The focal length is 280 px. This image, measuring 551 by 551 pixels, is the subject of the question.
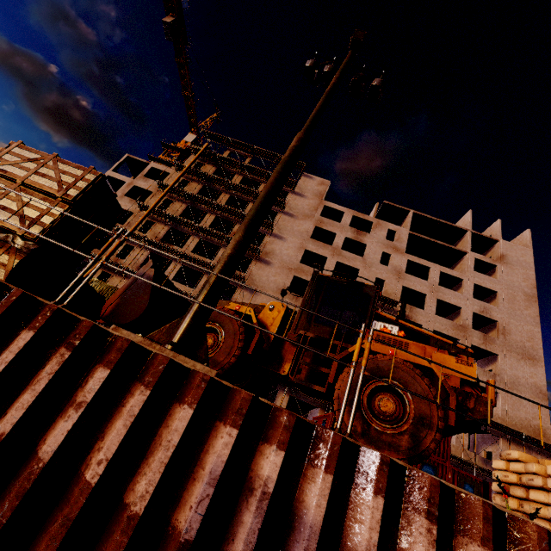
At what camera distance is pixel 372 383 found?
17.4 feet

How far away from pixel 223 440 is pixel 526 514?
6116mm

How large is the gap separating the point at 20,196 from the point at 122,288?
11.2ft

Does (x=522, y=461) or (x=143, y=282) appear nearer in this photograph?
(x=522, y=461)

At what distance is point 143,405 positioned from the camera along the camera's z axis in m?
2.81

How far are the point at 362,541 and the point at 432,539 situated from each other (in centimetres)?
64

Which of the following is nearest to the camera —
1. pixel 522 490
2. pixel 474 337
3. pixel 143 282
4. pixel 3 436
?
pixel 3 436

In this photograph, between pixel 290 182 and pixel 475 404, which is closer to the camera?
pixel 475 404

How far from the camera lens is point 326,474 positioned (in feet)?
8.66

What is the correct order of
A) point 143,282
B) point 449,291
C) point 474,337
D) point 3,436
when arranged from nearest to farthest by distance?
point 3,436
point 143,282
point 474,337
point 449,291

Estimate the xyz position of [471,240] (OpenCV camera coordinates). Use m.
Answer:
(27.22, -4.84, 38.28)

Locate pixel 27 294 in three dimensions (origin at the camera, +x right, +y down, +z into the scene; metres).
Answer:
(-2.99, 0.22, 3.31)

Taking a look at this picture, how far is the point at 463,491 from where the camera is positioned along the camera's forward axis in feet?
9.53

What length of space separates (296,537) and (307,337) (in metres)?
4.54

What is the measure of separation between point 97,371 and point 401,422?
4794mm

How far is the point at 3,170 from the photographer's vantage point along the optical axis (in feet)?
17.8

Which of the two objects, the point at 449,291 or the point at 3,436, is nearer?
the point at 3,436

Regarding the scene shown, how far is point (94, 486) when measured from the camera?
97.0 inches

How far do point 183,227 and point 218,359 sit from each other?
29.7 m

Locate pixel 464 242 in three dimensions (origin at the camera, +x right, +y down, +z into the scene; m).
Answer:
(25.53, -4.48, 37.22)

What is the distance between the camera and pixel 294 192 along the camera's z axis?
37906 mm

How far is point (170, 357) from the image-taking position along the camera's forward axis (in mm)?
3330

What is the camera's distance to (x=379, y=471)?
2.69 m
